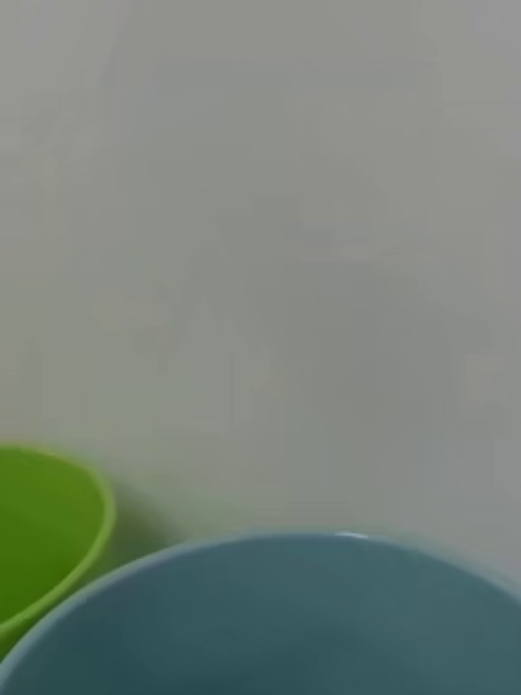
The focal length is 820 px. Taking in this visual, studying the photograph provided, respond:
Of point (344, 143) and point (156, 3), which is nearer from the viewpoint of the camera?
point (344, 143)

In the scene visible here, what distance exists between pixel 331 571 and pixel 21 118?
21.9cm

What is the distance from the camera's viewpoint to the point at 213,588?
284 mm

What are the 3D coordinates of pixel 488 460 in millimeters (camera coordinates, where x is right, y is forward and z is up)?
(76, 270, -37)

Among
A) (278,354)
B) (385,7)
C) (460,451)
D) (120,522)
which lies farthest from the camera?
(120,522)

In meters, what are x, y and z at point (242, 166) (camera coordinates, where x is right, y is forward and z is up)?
(-0.006, 0.286, 0.063)

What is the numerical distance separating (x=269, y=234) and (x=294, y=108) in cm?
4.4

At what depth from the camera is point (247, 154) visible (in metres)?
0.283

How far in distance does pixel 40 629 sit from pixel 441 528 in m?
0.140

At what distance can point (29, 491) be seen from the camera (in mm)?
372

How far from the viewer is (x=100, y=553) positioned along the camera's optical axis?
11.37 inches

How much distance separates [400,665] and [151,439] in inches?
5.46

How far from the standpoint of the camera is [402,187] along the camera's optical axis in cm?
25.8

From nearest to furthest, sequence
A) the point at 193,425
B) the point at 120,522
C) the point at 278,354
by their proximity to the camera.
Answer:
the point at 278,354 → the point at 193,425 → the point at 120,522

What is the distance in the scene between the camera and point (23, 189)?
1.139ft

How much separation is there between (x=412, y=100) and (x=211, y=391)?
138 millimetres

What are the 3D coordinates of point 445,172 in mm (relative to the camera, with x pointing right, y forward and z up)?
(56, 249, 53)

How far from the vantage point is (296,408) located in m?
0.306

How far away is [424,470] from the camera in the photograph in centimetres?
28.5

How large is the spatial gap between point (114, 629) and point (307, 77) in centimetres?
19.1

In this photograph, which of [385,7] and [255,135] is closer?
[385,7]

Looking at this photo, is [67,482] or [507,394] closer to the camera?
[507,394]

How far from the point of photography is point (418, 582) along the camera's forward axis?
269 mm
